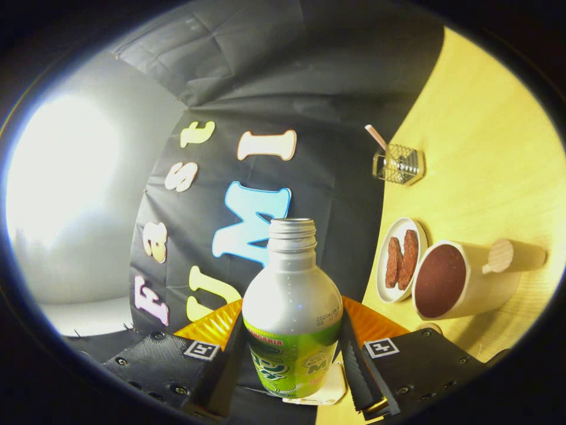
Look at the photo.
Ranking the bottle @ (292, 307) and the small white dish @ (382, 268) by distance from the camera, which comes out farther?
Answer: small white dish
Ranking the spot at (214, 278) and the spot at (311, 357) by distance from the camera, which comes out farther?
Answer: spot at (214, 278)
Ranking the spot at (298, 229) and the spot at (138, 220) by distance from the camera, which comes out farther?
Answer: spot at (138, 220)
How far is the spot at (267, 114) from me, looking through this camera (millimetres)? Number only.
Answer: 819
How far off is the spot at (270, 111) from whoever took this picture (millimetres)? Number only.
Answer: 810
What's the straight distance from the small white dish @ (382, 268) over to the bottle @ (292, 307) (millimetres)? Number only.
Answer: 396
